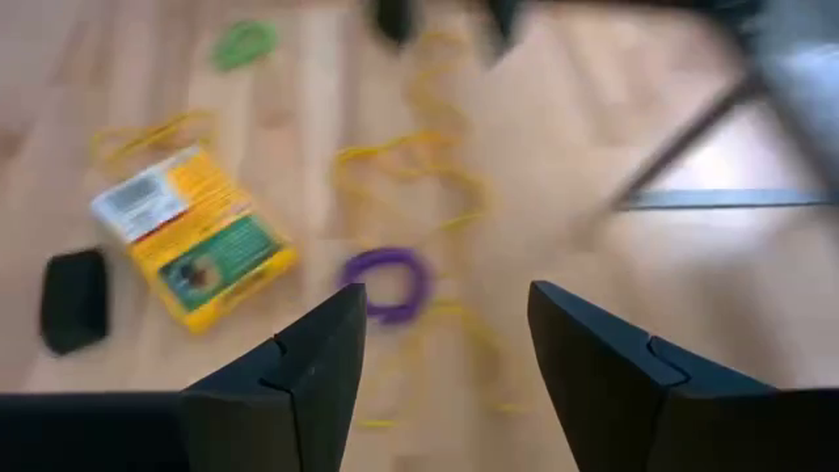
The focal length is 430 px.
Relative to the jaws, the side-to-side position of the yellow-orange crayon box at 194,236 is 13.8 centimetres to the left.
Lining my fingers up with the small black block takes a sideways move of 17.9 centimetres to the left.
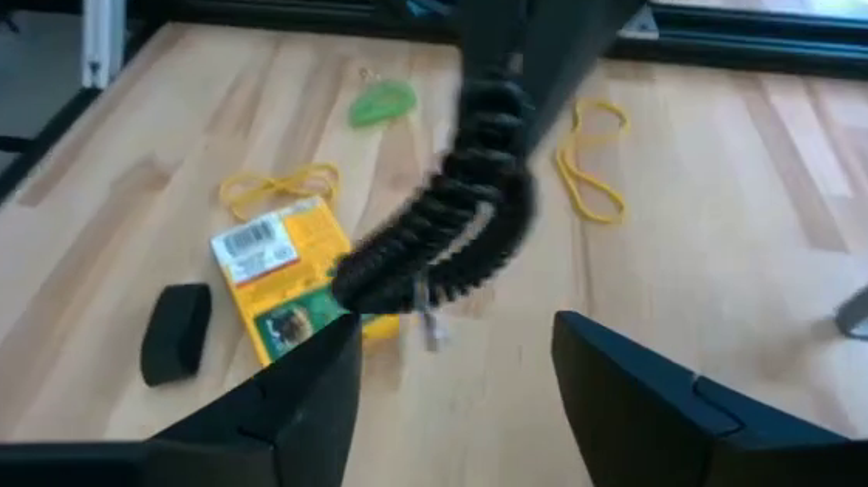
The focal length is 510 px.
Relative to the jaws, the side-to-side position of the small black block at 178,328 is 12.8 centimetres to the left.
Lining my fingers up with the yellow crayon box at 277,282 takes a sideways move of 8.9 centimetres to the left.
